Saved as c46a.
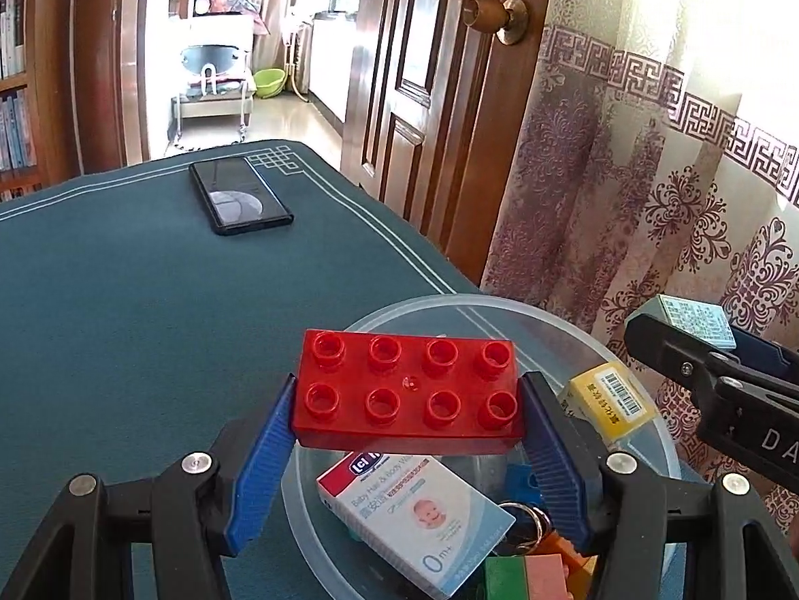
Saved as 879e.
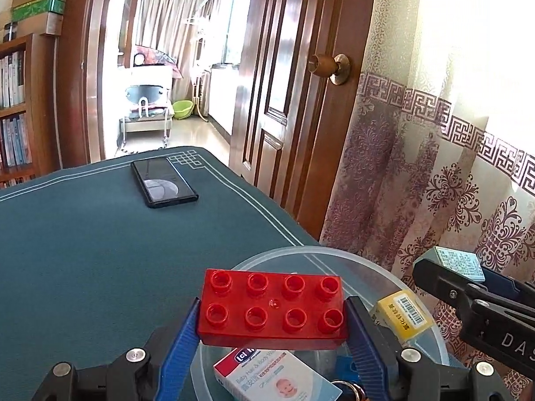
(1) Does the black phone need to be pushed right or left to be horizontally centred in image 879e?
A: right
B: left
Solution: A: right
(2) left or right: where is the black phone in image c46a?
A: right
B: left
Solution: B: left
